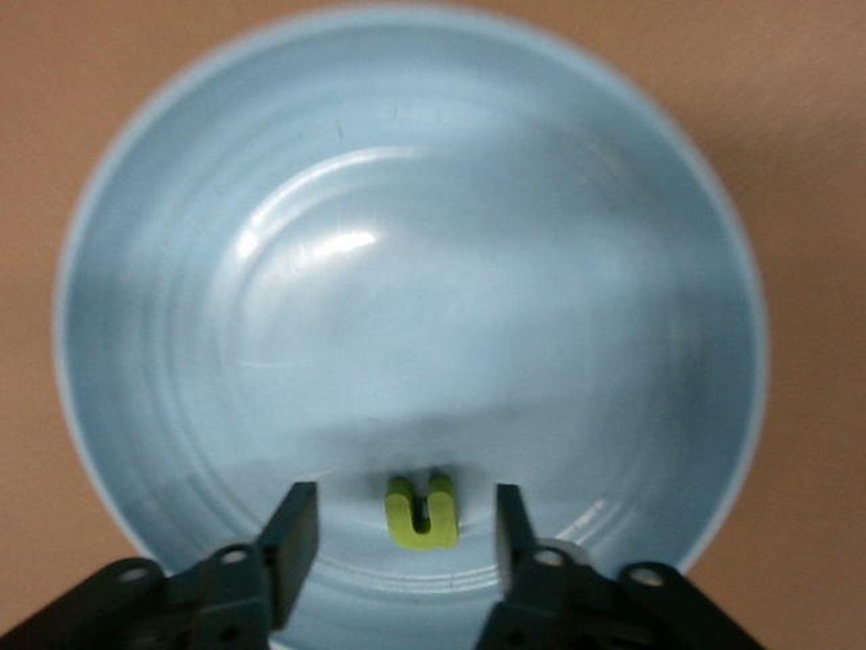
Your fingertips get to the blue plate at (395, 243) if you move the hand 0.1 inches left, 3.5 inches up and 0.1 inches forward.
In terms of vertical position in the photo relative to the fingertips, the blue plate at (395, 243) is further up.
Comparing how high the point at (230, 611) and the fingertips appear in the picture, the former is lower.
